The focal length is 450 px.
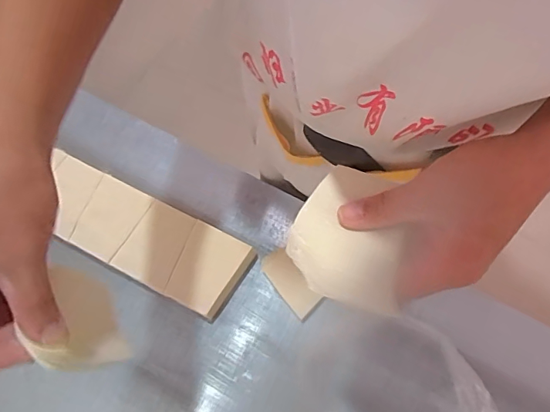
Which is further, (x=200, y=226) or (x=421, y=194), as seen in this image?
(x=200, y=226)

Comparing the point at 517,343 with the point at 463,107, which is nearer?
the point at 463,107

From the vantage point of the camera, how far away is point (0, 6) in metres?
0.315

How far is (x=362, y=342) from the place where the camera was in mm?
581

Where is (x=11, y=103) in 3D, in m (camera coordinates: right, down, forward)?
(-0.164, -0.066, 0.305)

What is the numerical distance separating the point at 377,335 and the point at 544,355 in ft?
0.696

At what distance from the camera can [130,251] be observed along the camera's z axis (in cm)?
63.4

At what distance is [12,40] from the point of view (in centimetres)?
31.3

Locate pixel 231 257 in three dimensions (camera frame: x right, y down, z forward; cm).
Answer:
(-5.3, 6.7, 60.8)

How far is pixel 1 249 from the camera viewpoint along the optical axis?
296mm

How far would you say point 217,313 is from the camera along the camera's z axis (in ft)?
2.034

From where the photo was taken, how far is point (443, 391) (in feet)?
1.751

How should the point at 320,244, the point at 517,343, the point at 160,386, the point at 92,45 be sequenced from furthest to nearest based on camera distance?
the point at 160,386 → the point at 517,343 → the point at 92,45 → the point at 320,244

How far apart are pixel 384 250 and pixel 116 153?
55.3 cm

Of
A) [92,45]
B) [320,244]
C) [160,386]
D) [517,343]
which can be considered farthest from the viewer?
[160,386]

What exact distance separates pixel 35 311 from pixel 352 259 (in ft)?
0.672

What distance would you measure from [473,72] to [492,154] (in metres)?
0.058

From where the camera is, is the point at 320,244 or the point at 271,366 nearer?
the point at 320,244

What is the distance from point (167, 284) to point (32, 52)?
1.165ft

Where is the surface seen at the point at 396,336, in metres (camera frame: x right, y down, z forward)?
(0.161, 0.168, 0.573)

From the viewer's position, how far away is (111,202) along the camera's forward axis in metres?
0.661

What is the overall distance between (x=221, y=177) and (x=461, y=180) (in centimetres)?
46.7

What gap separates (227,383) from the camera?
0.590 m
